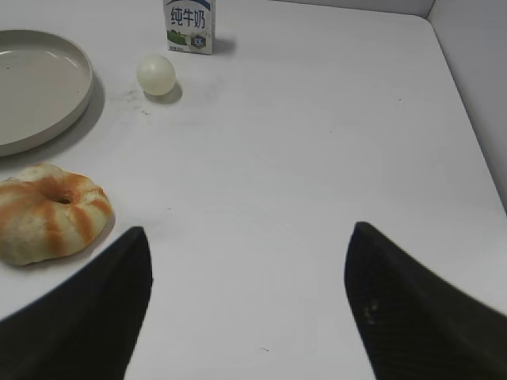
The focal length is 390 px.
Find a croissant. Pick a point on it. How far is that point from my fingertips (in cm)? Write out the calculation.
Where the fingertips would meet: at (251, 257), depth ≈ 12.1 cm
Croissant: at (48, 211), depth ≈ 33.3 cm
Forward = object depth − fingertip depth = 33.3 − 12.1 = 21.2 cm
Right of the fingertips ≈ -17.4 cm
Down from the fingertips ≈ 0.5 cm
Total distance = √(forward² + right² + down²) = √(21.2² + (-17.4)² + 0.5²) = 27.4 cm
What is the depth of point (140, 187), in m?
0.416
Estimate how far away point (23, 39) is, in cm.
49.9
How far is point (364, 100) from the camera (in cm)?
50.8
